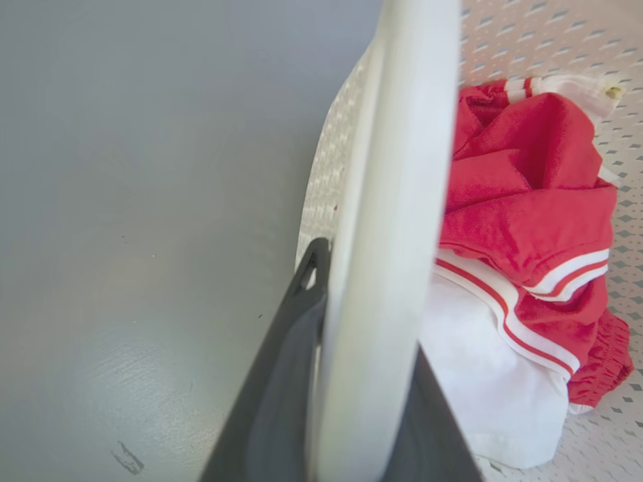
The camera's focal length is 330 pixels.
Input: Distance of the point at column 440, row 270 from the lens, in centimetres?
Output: 15.6 cm
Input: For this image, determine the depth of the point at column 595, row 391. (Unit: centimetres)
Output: 17.8 cm
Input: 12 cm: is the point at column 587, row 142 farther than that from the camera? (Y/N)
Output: Y
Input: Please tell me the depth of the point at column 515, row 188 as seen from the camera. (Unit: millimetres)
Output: 145 mm
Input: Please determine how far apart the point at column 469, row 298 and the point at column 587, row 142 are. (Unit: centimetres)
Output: 9.4 cm
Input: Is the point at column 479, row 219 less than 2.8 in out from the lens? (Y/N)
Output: N
